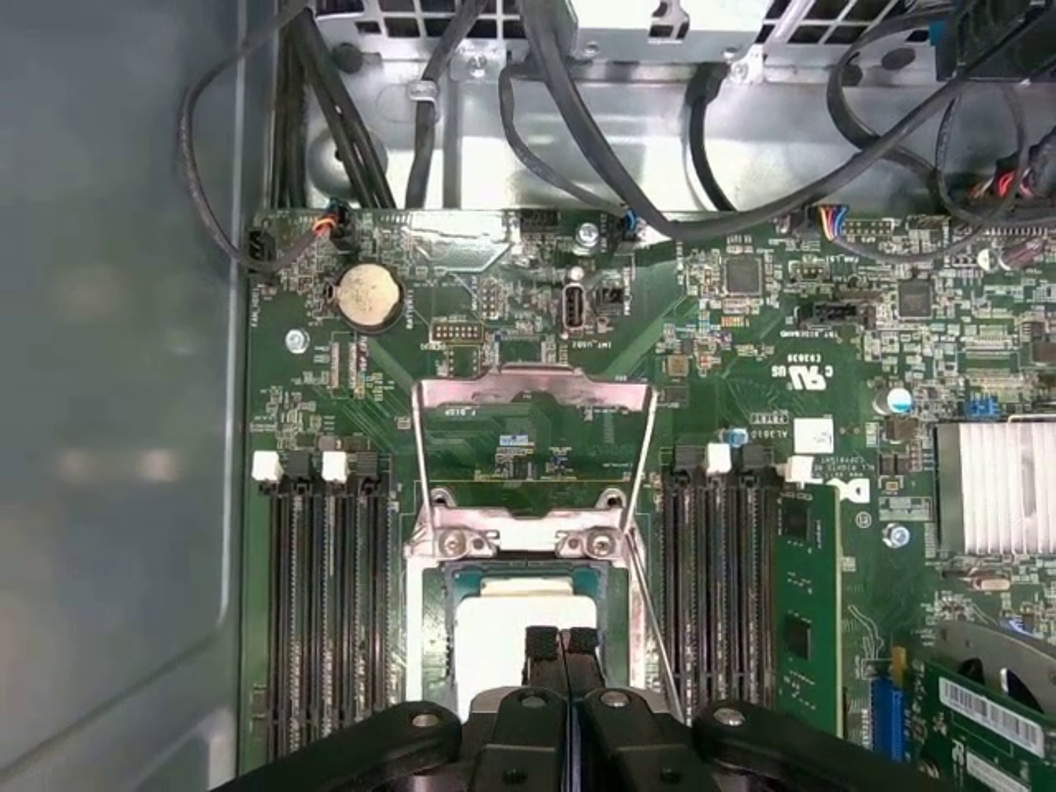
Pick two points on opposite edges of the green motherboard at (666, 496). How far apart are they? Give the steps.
Actual span: about 22.4 cm
Opposite edges: (246, 486), (938, 503)
Span in the image = sqrt((938 - 246)^2 + (503 - 486)^2) = 692 px
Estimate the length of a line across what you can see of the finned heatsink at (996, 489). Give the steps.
Actual span: about 4.0 cm
Opposite edges: (996, 424), (996, 553)
Span in the image = 553 - 424 = 129 px
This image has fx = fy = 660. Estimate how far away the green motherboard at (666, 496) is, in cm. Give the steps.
Depth = focal length * actual span / span in the image = 660 * 22.4 / 692 = 21.4 cm
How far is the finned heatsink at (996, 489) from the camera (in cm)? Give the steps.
Depth = focal length * actual span / span in the image = 660 * 4.0 / 129 = 20.5 cm
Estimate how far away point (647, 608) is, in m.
0.205
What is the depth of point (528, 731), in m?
0.103
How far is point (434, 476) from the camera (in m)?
0.209
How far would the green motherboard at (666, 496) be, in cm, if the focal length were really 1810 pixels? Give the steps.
Depth = focal length * actual span / span in the image = 1810 * 22.4 / 692 = 58.6 cm
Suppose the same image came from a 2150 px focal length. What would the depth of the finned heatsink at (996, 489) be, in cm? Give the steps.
Depth = focal length * actual span / span in the image = 2150 * 4.0 / 129 = 66.7 cm
